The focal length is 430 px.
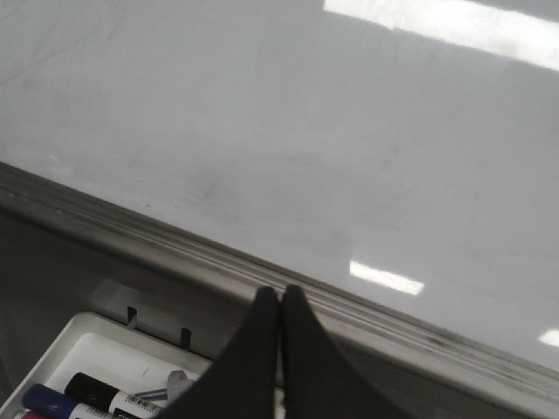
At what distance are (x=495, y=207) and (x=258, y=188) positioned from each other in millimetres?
96

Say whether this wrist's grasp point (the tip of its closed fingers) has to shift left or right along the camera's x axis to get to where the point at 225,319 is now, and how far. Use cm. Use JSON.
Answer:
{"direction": "left", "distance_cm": 2.7}

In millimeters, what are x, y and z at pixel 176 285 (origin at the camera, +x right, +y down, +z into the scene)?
(-46, 36, 184)

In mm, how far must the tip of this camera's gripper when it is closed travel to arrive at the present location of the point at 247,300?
62

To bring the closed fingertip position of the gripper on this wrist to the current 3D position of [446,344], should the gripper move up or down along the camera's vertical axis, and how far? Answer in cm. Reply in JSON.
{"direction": "down", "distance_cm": 2.5}

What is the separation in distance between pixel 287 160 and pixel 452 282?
83 mm

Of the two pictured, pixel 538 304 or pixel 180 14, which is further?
pixel 180 14

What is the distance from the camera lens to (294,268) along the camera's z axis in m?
0.18

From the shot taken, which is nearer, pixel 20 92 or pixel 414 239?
pixel 414 239

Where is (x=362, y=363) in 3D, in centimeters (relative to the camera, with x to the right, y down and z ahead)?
(3.4, 6.9, 18.2)

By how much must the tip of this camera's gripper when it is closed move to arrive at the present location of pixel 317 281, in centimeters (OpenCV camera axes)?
(1.4, 0.2, 6.1)

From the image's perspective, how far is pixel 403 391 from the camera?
0.19m

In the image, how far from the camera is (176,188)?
0.614 ft

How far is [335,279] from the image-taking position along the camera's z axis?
0.582 feet

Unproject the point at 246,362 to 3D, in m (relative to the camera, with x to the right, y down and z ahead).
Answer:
(-0.006, 0.029, 0.077)

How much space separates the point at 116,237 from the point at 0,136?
2.94 inches

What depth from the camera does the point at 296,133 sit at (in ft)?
0.60

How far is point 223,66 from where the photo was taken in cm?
18.9

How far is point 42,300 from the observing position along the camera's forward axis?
31.5 centimetres

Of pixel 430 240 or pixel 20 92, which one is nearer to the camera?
pixel 430 240

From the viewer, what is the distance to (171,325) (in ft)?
0.96

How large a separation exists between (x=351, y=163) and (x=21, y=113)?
0.15 meters

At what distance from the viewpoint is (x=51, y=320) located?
0.33m

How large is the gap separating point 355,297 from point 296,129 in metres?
0.07

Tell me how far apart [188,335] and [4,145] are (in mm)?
164
